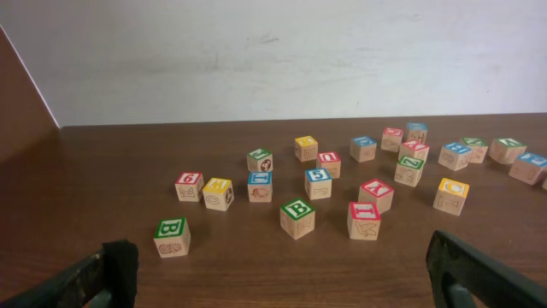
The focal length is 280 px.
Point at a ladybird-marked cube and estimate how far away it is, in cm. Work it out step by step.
Location: (172, 238)
Edge pixels: (169, 219), (174, 256)
Size in pixels = √((174 − 169)² + (256 − 219)²) = 37 px
True size ≈ 4.0 cm
Distance = focal length × true size ÷ size in pixels = 280 × 4.0 ÷ 37 = 30.3 cm
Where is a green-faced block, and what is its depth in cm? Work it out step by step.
Location: (297, 209)
Edge pixels: (287, 214), (307, 203)
Size in pixels = √((307 − 287)² + (214 − 203)²) = 23 px
True size ≈ 2.7 cm
Distance = focal length × true size ÷ size in pixels = 280 × 2.7 ÷ 23 = 32.9 cm
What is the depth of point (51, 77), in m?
0.611
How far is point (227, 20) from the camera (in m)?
0.533
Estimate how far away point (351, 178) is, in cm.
42.1
